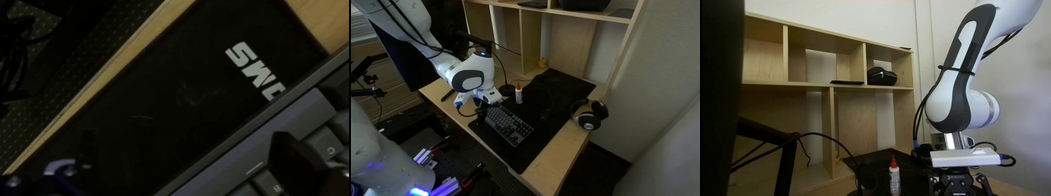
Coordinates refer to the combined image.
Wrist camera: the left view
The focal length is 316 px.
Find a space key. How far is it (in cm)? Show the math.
Location: (242, 155)
Edges: (240, 143), (260, 169)
Span in the image = sqrt((260 - 240)^2 + (169 - 143)^2) = 33 px
Actual span: about 2.0 cm
Distance from the camera = focal length * actual span / span in the image = 316 * 2.0 / 33 = 19.2 cm
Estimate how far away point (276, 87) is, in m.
0.21
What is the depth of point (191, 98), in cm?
22.3
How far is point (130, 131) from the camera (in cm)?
23.1
